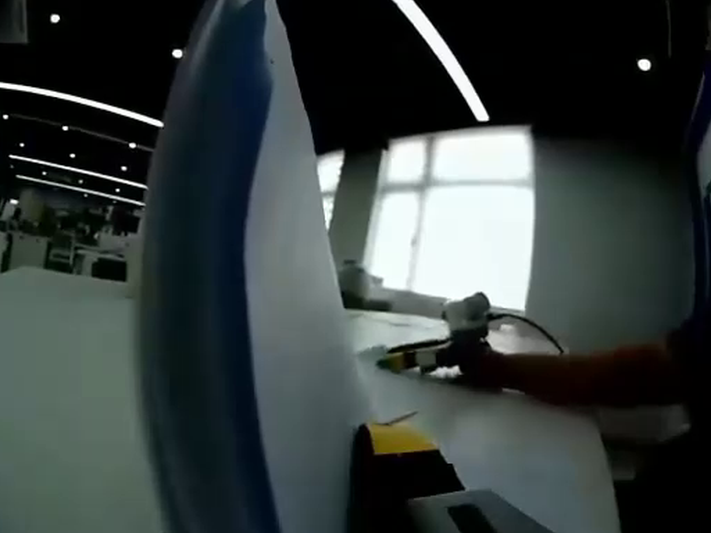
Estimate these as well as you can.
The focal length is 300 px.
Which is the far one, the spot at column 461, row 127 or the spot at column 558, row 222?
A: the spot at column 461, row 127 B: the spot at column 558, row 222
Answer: A
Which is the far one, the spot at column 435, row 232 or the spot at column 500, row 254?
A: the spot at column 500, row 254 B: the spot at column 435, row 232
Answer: B
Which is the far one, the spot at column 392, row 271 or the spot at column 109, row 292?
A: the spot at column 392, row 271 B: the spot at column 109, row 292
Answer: A
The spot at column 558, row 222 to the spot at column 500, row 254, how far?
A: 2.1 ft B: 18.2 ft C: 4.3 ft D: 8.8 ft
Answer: A
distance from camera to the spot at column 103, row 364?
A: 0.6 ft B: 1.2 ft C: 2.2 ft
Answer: A
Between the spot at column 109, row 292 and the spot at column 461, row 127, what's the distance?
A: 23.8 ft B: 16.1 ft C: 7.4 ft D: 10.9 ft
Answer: D
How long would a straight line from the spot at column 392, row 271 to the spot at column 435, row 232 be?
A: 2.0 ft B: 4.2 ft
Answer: A
